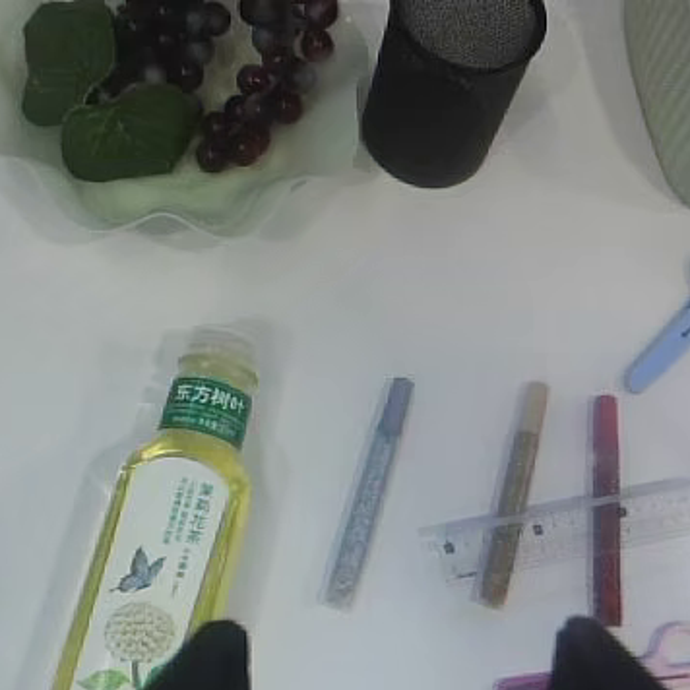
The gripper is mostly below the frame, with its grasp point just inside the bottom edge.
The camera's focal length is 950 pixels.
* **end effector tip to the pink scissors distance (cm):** 43
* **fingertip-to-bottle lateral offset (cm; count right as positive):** -10
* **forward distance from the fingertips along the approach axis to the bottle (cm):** 27
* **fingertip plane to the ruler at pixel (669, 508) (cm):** 38
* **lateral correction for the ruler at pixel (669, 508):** right
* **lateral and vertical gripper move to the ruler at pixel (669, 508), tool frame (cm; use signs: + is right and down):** (15, 16)
